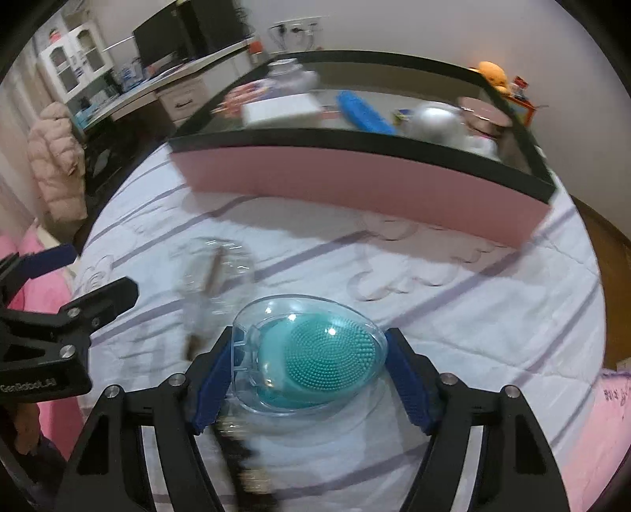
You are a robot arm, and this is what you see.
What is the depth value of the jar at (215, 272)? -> It's 0.137 metres away.
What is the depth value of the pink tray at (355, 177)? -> It's 0.134 metres away.
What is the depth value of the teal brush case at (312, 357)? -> It's 0.092 metres away.
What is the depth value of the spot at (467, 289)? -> It's 0.117 metres away.
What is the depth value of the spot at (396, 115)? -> It's 0.184 metres away.
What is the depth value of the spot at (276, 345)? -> It's 0.096 metres away.
